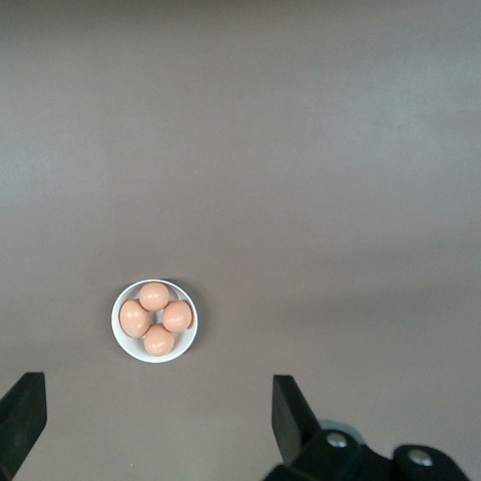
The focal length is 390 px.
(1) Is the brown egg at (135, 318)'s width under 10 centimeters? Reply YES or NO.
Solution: YES
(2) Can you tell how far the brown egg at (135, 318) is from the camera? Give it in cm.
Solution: 53.2 centimeters
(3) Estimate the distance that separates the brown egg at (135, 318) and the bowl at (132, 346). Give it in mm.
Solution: 45 millimeters
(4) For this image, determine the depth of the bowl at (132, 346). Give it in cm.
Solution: 54.6 centimeters
